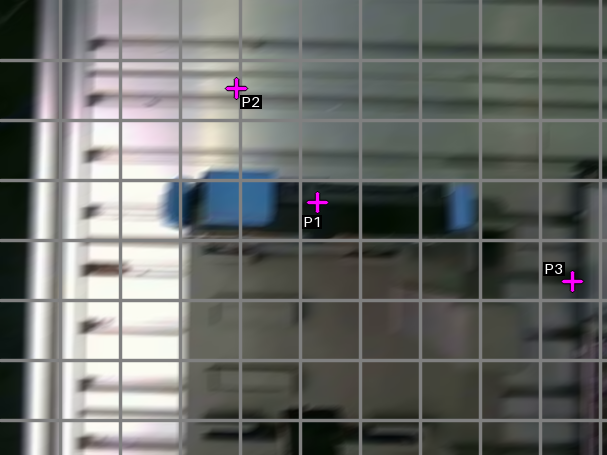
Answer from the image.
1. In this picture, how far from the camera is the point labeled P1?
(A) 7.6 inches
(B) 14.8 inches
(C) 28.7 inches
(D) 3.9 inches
A
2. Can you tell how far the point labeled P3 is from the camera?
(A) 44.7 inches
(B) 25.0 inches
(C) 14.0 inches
C
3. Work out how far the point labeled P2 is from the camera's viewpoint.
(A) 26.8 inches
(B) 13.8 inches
B
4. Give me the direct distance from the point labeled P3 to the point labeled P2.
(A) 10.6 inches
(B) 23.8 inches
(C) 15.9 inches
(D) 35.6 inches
A
